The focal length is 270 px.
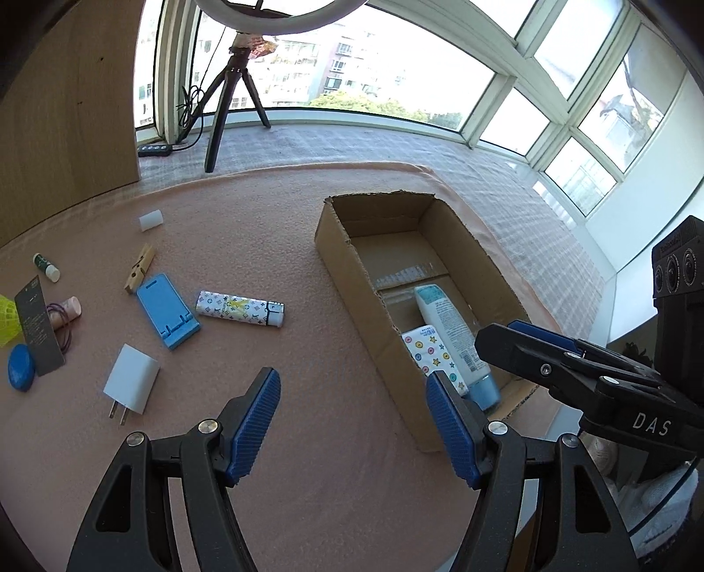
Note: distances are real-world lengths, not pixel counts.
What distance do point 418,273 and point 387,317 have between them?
5.44 inches

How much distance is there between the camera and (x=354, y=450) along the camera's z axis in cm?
19.9

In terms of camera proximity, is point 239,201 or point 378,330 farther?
point 239,201

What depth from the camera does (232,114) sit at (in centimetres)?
40.0

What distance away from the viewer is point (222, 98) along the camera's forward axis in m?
0.271

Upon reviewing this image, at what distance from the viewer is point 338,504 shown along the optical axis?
0.170 metres

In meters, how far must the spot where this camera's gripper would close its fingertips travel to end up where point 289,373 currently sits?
0.106

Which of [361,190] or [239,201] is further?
[361,190]

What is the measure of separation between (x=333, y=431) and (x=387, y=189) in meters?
0.366

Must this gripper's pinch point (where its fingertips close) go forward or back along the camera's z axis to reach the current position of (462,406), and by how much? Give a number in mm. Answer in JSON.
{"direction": "back", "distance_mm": 43}

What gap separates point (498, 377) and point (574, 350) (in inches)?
6.14

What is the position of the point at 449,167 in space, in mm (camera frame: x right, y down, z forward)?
(239, -330, 586)

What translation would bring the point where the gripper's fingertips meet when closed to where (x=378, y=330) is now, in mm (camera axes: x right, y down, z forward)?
(21, -10, 89)

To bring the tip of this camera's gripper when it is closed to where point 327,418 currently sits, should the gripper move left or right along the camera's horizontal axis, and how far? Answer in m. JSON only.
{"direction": "left", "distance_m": 0.021}

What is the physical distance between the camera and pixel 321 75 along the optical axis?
432mm

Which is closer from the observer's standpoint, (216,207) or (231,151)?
(216,207)

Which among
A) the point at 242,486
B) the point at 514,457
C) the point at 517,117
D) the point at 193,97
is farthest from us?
the point at 517,117

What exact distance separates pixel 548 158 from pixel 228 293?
1.653 metres

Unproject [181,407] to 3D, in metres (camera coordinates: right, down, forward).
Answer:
(-0.137, 0.085, 0.172)

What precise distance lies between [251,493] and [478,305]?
314 mm

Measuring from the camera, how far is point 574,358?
0.266 ft

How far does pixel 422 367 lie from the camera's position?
21.8 centimetres

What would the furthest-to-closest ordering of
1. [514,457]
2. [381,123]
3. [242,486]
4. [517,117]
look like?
1. [517,117]
2. [381,123]
3. [242,486]
4. [514,457]

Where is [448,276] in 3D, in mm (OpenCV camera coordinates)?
(125, -32, 340)

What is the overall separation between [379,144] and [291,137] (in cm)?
19.9

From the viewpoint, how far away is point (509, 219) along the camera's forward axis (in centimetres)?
54.6

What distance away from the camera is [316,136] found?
1.528 ft
